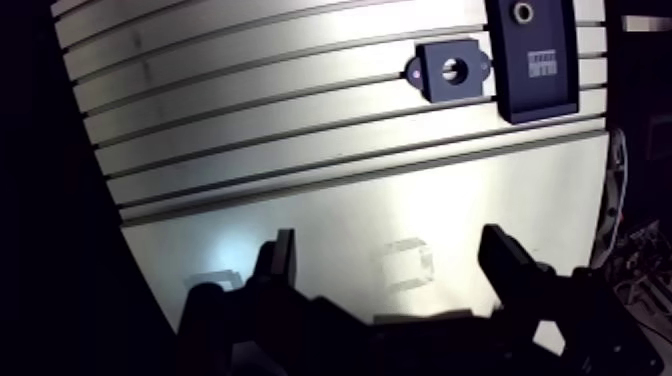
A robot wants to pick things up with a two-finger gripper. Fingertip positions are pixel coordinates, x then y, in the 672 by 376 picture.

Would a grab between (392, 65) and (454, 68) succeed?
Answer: Yes

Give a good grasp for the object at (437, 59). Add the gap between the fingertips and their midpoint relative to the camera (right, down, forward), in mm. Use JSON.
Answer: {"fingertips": [[425, 37], [431, 104]], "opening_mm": 88, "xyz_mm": [136, -153, 456]}

